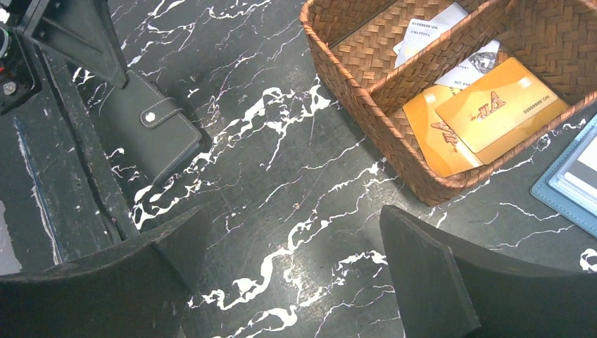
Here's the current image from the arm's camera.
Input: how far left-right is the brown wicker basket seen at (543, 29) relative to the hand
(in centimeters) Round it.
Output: Right: 20 centimeters
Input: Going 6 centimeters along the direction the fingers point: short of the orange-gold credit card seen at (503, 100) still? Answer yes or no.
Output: Yes
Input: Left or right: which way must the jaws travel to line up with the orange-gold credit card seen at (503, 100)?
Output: Right
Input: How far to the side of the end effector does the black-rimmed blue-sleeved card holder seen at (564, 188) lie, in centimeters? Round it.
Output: Right: 22 centimeters
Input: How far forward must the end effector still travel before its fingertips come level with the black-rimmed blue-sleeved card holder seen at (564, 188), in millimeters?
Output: 61 millimeters
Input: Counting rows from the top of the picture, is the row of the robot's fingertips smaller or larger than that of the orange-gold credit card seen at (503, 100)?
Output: Larger
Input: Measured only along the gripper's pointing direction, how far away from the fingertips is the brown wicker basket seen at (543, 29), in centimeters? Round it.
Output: 15 centimeters
